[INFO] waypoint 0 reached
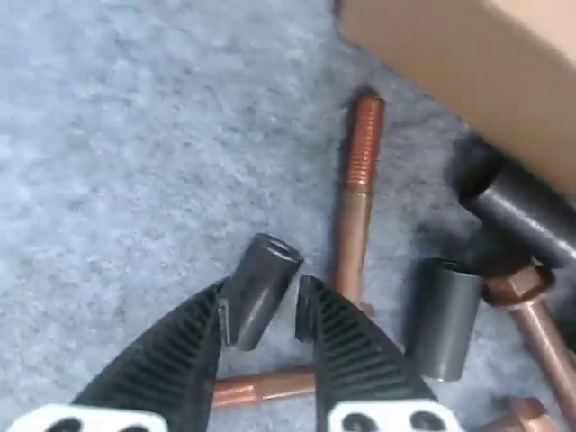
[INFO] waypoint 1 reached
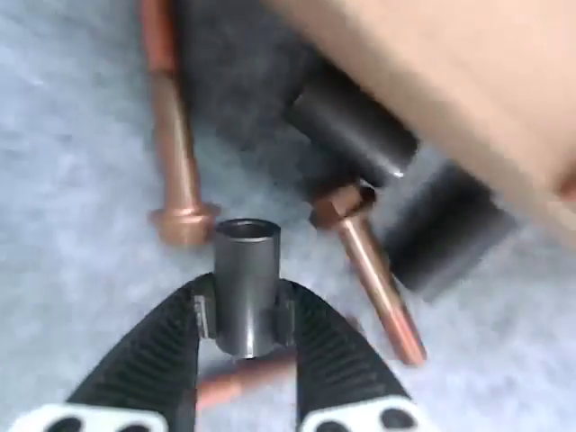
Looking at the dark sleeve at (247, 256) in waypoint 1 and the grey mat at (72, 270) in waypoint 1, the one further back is the grey mat.
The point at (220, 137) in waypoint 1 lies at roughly 12.4 cm from the camera.
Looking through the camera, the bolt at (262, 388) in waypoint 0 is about 14.0 cm away.
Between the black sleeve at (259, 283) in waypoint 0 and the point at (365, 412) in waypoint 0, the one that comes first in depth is the point at (365, 412) in waypoint 0.
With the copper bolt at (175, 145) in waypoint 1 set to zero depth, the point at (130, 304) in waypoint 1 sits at 2.4 cm.
